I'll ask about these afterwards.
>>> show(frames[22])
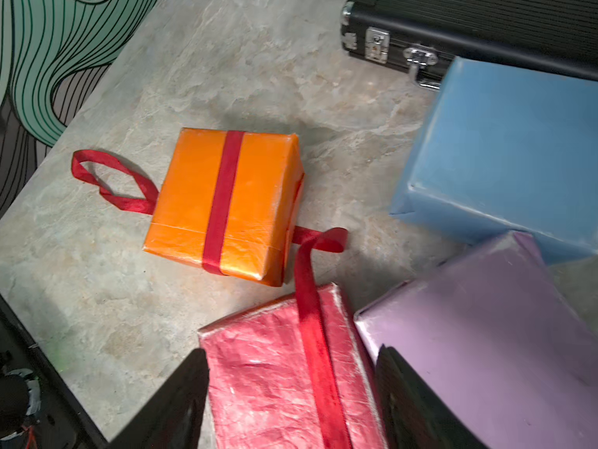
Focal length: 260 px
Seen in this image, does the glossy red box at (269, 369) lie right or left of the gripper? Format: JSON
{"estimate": "left"}
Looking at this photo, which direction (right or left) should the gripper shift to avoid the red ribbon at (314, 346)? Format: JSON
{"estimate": "left"}
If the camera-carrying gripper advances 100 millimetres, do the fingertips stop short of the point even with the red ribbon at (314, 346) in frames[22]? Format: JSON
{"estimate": false}
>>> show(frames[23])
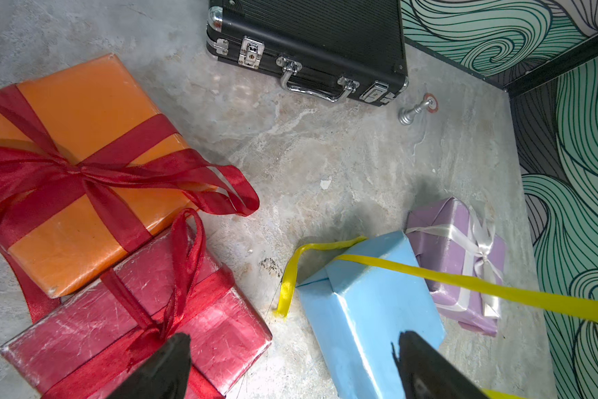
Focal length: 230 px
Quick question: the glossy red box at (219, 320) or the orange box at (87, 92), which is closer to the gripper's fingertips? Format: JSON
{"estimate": "glossy red box"}
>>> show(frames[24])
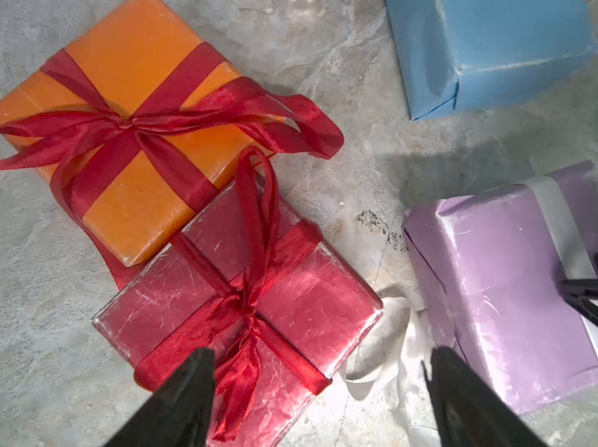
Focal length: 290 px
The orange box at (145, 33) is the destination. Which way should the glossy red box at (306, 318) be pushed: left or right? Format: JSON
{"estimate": "left"}
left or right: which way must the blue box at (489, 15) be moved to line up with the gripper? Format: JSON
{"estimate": "left"}
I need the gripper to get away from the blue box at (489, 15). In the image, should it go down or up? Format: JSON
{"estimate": "down"}
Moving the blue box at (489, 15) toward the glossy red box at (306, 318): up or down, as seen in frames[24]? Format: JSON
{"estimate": "down"}
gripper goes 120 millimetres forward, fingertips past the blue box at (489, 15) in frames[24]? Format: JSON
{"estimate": false}
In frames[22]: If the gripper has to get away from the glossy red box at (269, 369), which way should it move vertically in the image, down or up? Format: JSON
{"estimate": "up"}
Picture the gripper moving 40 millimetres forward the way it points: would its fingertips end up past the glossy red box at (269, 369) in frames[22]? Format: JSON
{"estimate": false}
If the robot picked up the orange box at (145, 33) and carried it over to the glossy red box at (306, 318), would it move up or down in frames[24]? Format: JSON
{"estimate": "down"}
